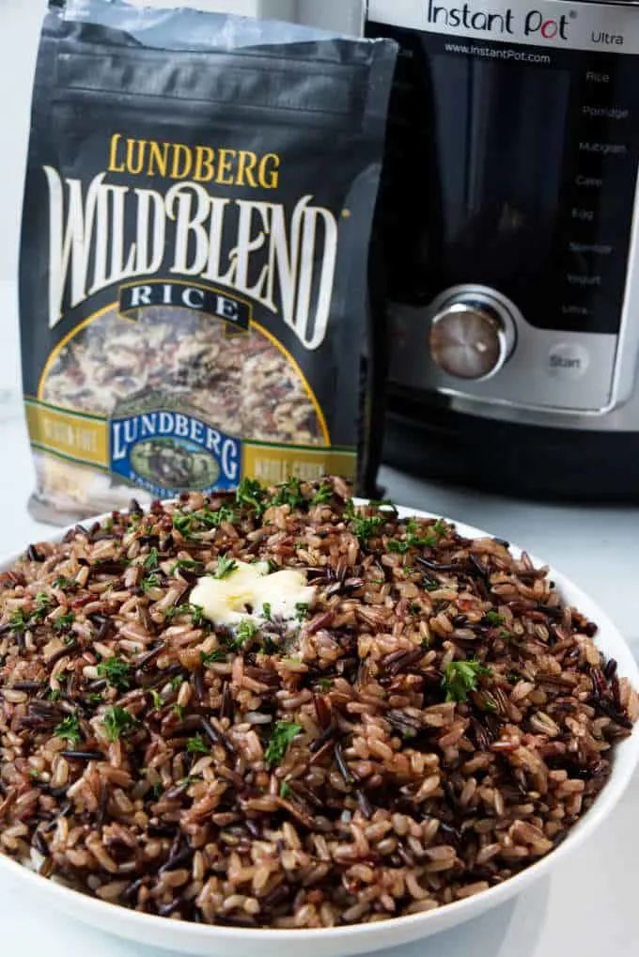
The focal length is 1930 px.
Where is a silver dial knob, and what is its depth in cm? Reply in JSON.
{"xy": [472, 337], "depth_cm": 88.0}
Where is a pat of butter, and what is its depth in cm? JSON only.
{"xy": [253, 594], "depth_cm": 73.2}
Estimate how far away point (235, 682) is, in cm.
70.0
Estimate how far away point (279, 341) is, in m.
0.903
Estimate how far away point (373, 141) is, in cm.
87.4
